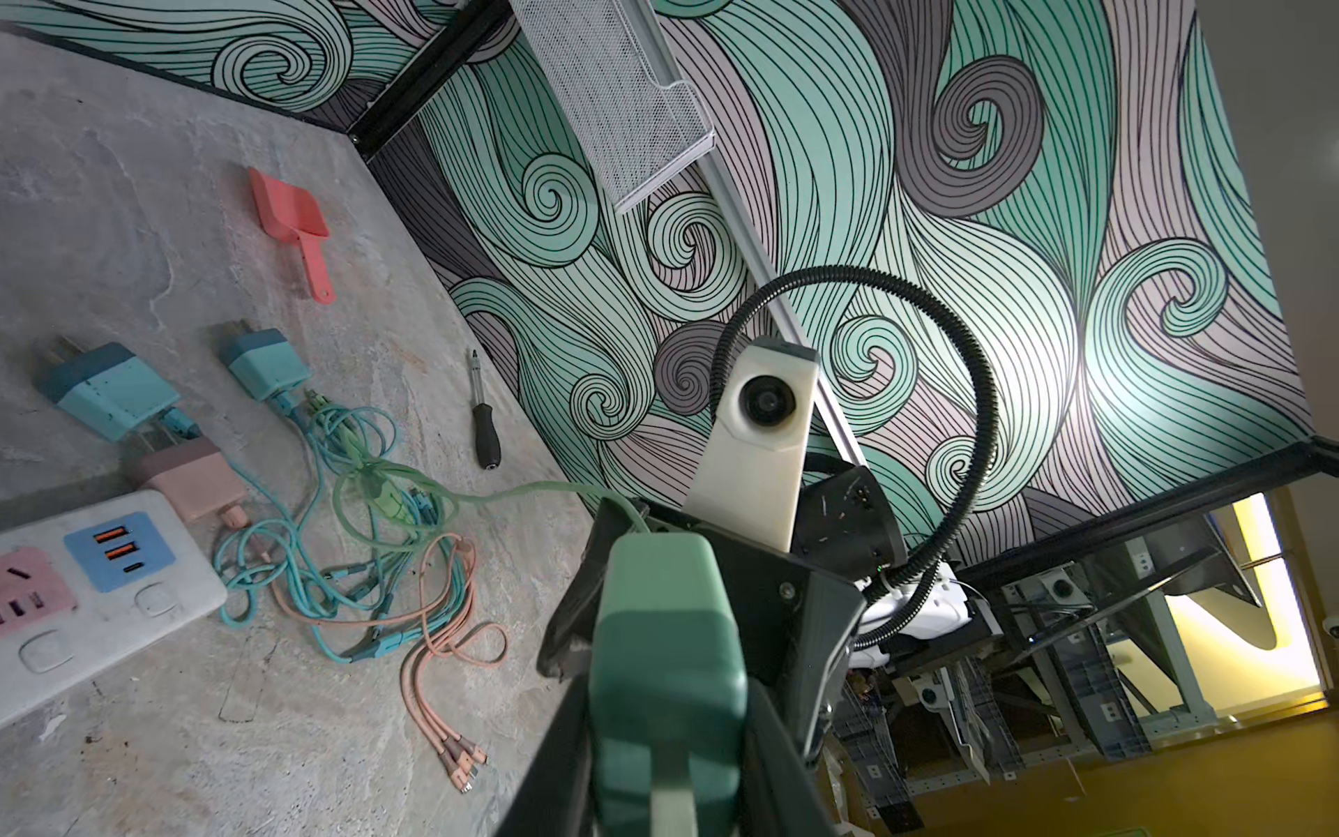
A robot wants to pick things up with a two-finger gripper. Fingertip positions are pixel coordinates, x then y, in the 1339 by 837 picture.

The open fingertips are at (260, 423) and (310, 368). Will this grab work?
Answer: Yes

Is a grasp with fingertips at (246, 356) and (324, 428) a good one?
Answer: No

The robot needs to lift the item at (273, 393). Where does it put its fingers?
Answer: [[223, 402], [317, 371]]

